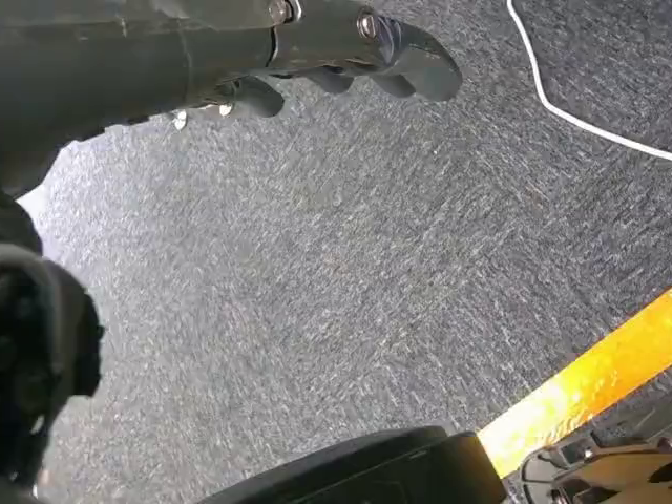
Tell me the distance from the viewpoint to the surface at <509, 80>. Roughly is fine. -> 0.62 meters
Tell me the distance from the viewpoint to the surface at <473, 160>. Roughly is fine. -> 0.63 meters
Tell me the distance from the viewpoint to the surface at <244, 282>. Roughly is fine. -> 0.91 meters
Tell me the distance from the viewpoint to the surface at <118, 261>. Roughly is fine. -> 1.29 meters
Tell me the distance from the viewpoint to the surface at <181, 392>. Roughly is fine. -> 0.98 meters
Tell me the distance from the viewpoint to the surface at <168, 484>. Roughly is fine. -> 0.95 meters
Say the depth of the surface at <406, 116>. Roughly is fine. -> 0.73 meters
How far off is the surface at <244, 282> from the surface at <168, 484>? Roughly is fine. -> 0.46 meters
